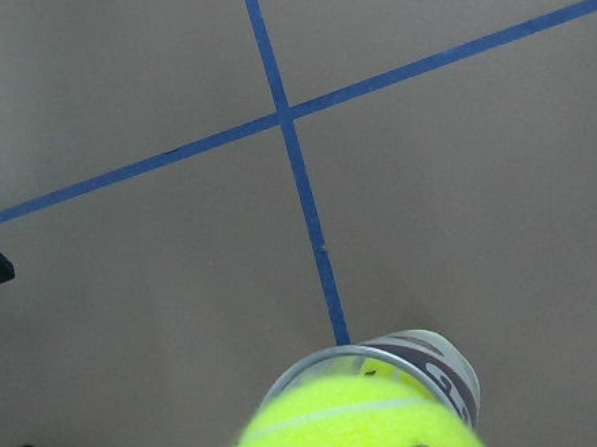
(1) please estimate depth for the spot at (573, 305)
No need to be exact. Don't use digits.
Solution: Forty centimetres.
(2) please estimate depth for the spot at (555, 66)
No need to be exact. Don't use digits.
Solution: Forty-two centimetres.
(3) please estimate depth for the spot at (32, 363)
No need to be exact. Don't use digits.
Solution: Fifty centimetres.
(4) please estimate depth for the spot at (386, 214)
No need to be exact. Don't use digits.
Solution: Forty-four centimetres.
